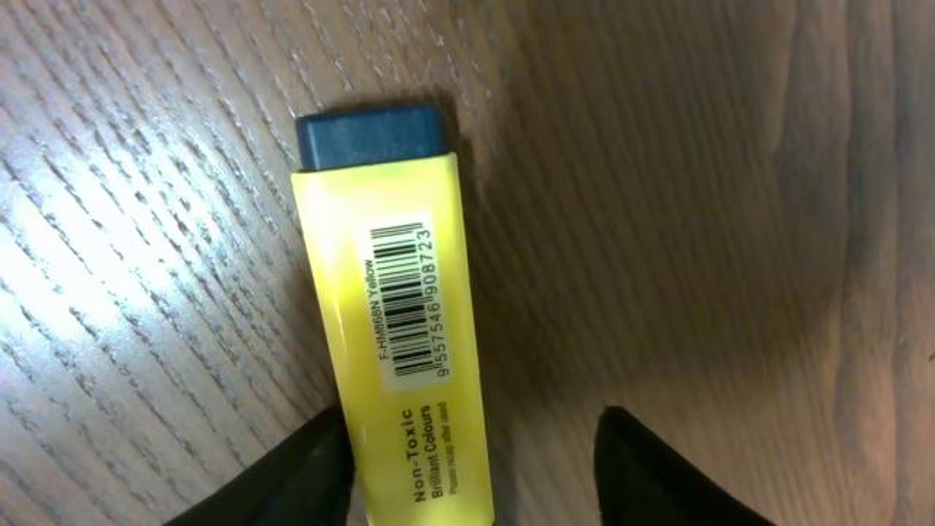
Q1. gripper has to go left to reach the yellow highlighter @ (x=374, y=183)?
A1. yep

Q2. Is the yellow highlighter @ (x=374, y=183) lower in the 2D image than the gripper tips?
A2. nope

